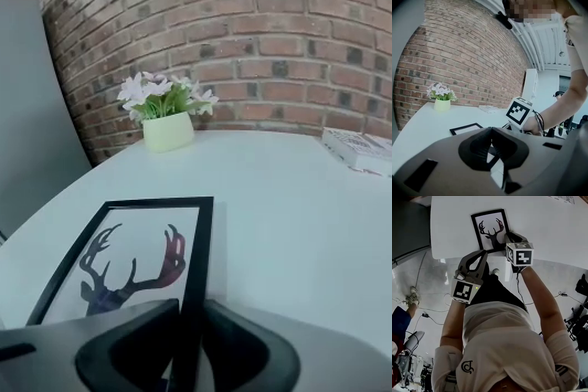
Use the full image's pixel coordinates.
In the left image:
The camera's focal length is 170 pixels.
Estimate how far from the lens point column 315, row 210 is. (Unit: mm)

That's 175 millimetres.

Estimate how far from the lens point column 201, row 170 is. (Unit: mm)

That's 287 millimetres.

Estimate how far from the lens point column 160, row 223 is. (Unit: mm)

That's 168 millimetres.

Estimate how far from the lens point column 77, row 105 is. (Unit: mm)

That's 635 millimetres.

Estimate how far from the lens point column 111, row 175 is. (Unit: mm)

That's 328 millimetres.

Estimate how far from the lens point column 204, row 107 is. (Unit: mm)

That's 407 millimetres.

